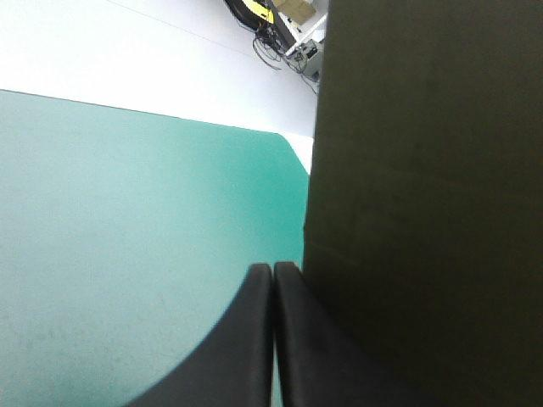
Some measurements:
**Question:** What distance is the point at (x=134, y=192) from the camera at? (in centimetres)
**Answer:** 50.3 cm

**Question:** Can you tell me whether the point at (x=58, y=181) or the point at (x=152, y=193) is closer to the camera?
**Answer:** The point at (x=58, y=181)

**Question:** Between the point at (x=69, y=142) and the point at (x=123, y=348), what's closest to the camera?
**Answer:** The point at (x=123, y=348)

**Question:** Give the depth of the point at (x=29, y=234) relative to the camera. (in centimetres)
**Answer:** 38.0 cm

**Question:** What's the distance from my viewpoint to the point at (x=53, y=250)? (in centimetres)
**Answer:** 38.7 cm

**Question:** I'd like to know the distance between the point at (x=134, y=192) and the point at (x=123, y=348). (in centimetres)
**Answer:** 18.5 cm

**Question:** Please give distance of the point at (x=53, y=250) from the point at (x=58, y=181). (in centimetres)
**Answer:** 8.2 cm

